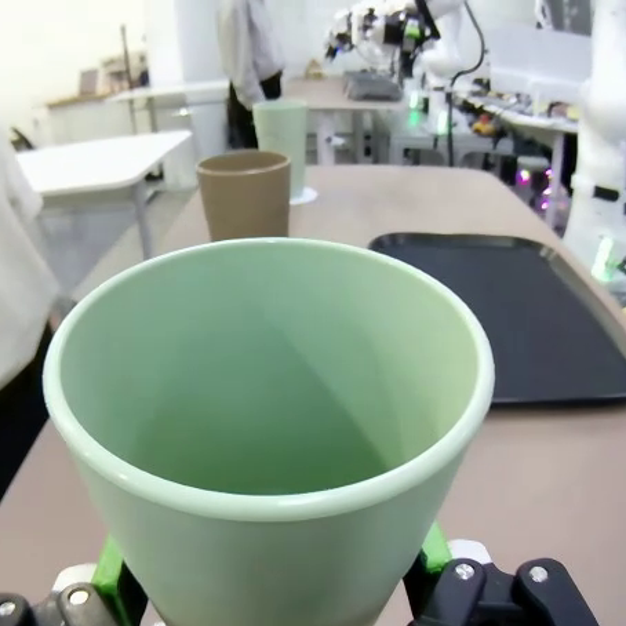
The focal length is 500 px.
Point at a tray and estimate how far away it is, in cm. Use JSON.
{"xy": [563, 352], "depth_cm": 41.8}
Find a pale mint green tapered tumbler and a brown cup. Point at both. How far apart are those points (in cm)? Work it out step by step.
Pale mint green tapered tumbler: pixel (268, 403), depth ≈ 13.6 cm
Brown cup: pixel (244, 185), depth ≈ 40.6 cm
Offset in the image plane ≈ 14.6 cm
Depth offset = 40.6 - 13.6 = 27.0 cm
Straight-line distance = √(offset in the image plane² + depth offset²) = √(14.6² + 27.0²) = 30.7 cm
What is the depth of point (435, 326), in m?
0.098
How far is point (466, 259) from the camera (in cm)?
58.8
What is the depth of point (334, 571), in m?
0.070
